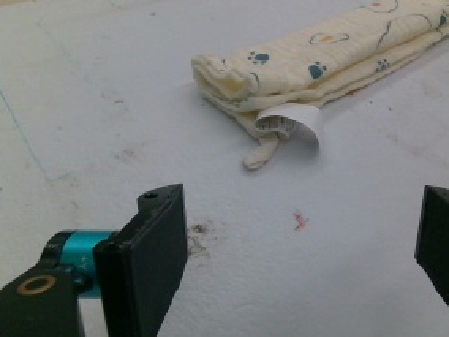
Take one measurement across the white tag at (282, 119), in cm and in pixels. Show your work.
Real size ≈ 3.8 cm
Endpoints: (257, 116), (320, 125)
Apparent size = √((320 − 257)² + (125 − 116)²) = 64 px
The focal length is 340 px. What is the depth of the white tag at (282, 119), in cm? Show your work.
Distance from the camera = focal length × real size / apparent size = 340 × 3.8 / 64 = 20.2 cm
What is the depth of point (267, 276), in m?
0.155
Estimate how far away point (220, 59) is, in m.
0.235
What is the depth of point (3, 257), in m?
0.155
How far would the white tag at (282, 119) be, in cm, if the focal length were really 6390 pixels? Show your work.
Distance from the camera = focal length × real size / apparent size = 6390 × 3.8 / 64 = 379.4 cm
